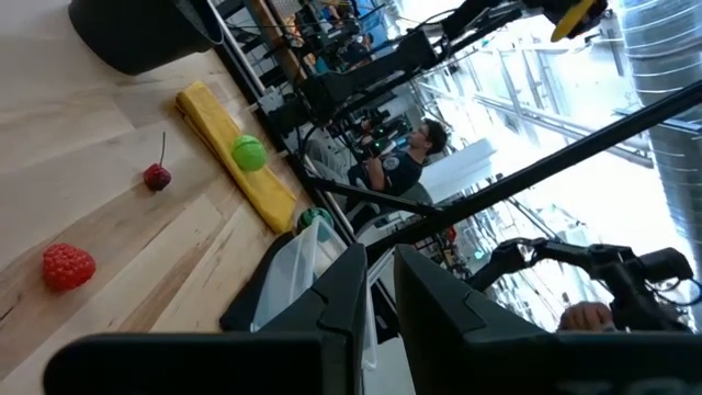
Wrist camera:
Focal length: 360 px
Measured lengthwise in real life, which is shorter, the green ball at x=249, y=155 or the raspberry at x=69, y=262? the raspberry
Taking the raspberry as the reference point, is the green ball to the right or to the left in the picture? right
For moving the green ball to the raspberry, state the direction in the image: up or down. down
